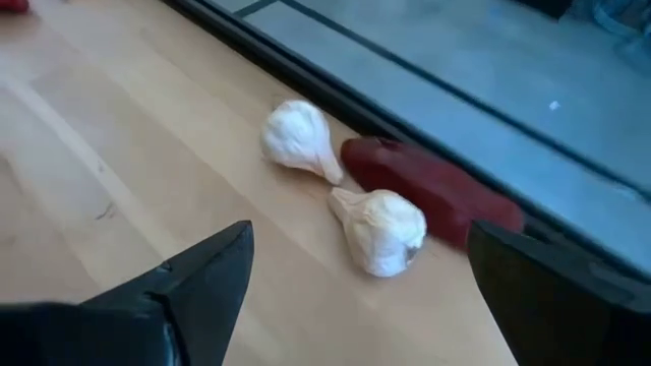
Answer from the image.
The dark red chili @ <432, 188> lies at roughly 200 mm from the camera.
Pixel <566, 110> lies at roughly 1635 mm from the camera.
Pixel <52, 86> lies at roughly 264 mm from the camera.
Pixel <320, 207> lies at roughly 223 mm from the camera.
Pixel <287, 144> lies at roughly 209 mm from the camera.
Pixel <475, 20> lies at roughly 2040 mm from the camera.
